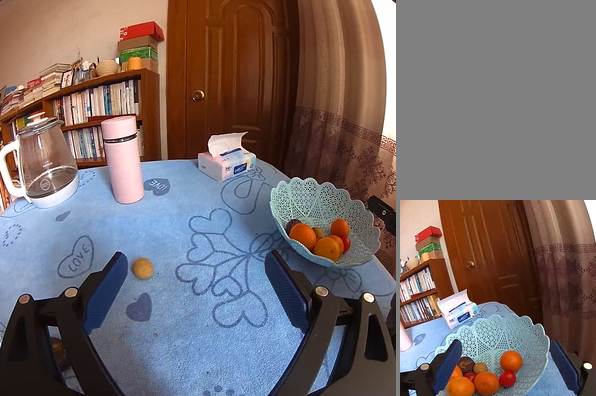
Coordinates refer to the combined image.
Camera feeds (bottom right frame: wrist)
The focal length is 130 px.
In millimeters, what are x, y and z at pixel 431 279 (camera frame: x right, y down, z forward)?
(-619, -179, 1045)

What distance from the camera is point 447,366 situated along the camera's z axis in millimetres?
78

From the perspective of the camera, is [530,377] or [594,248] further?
[594,248]

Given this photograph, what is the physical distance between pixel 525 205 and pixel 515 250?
1.404 ft

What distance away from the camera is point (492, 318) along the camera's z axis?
29.2 centimetres

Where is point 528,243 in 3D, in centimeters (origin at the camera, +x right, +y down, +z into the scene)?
(26.8, -49.2, 103.6)

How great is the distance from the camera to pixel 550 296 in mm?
766

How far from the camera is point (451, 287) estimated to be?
1187 mm

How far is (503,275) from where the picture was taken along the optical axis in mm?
1142

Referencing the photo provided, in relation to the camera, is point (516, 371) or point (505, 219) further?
point (505, 219)

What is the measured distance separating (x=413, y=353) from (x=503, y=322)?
1.031 feet

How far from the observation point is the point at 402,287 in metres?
1.109

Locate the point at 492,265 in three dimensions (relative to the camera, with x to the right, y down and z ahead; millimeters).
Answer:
(-54, -296, 1127)

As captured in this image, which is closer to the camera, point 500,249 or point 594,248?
point 594,248

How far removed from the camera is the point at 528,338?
0.227 meters

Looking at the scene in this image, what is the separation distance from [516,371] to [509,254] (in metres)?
1.043

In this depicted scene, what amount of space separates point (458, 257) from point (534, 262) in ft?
2.377

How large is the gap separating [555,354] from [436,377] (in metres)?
0.093

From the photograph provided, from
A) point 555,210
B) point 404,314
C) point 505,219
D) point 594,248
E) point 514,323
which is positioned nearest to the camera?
point 514,323

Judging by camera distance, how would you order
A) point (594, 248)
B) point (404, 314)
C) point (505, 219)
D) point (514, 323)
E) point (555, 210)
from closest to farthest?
point (514, 323)
point (594, 248)
point (555, 210)
point (505, 219)
point (404, 314)

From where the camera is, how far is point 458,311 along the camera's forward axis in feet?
1.382

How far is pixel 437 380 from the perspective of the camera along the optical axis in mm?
61

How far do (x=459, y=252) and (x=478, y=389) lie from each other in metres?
1.174
